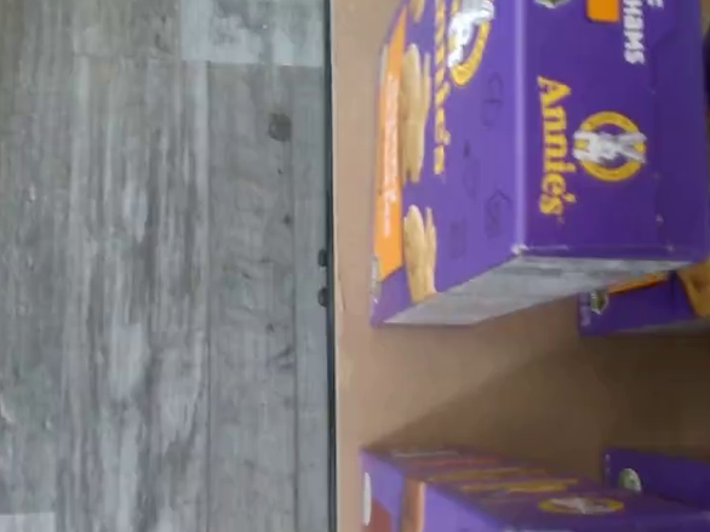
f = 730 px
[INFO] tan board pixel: (354, 369)
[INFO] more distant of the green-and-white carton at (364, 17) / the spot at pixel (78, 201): Not in view
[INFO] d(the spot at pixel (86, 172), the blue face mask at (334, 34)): Blue face mask not found
